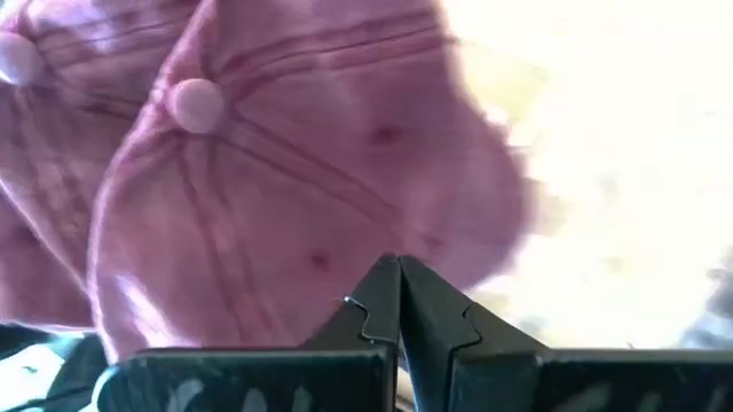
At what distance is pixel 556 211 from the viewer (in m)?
0.23

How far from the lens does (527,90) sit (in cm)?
22.6

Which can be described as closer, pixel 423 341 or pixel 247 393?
pixel 247 393

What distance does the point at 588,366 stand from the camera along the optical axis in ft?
0.12

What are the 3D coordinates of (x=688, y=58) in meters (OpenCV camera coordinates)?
(0.176, -0.083, 0.202)

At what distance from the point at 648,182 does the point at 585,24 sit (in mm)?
99

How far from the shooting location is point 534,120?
22.7 cm

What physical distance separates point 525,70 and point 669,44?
7.5cm

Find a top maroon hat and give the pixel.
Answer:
[309,172]

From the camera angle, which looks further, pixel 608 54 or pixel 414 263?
pixel 608 54

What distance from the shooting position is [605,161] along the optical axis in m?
0.22

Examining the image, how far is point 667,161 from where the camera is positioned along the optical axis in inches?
8.30

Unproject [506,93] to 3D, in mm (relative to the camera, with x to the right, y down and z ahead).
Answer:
(86, -72, 230)

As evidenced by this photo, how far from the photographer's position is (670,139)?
8.23 inches

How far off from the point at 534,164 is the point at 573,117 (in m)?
0.04

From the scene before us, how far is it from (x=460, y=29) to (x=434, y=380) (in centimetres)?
22.3

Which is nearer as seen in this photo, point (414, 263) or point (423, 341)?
point (423, 341)

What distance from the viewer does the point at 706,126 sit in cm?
20.4
